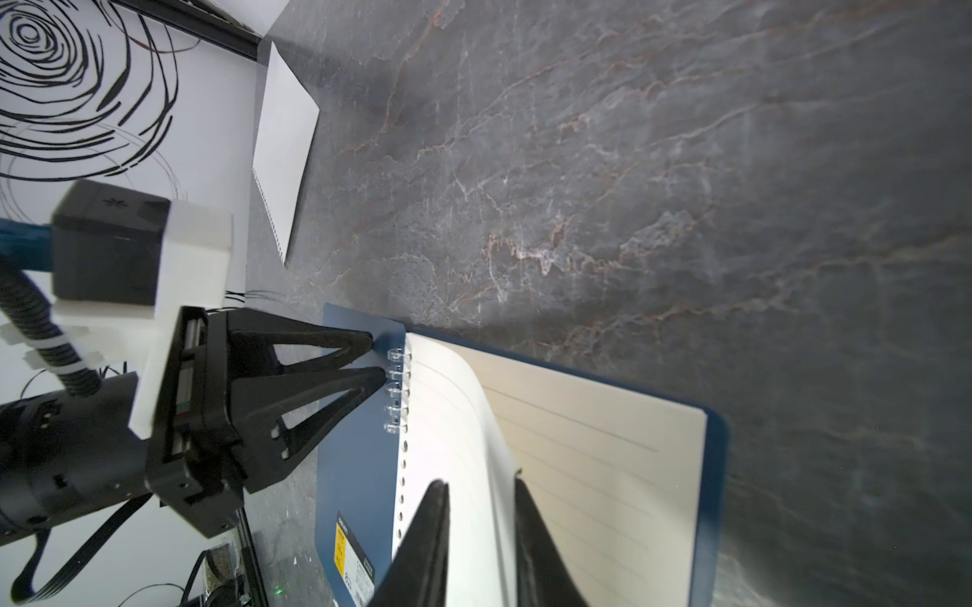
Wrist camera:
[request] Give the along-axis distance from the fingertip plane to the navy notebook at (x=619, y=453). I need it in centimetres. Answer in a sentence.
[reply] The gripper's remaining advance to be level with the navy notebook at (x=619, y=453) is 1.4 centimetres.
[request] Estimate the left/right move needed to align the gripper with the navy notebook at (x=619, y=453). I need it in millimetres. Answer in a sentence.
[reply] The lateral offset of the navy notebook at (x=619, y=453) from the gripper fingertips is 45 millimetres to the right.
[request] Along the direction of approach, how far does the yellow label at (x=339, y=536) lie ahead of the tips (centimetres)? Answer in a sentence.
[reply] Along the tool axis, the yellow label at (x=339, y=536) sits beyond the tool tip by 10.2 centimetres.
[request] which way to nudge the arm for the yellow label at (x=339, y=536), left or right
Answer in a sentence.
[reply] Measured against the claw, the yellow label at (x=339, y=536) lies left.
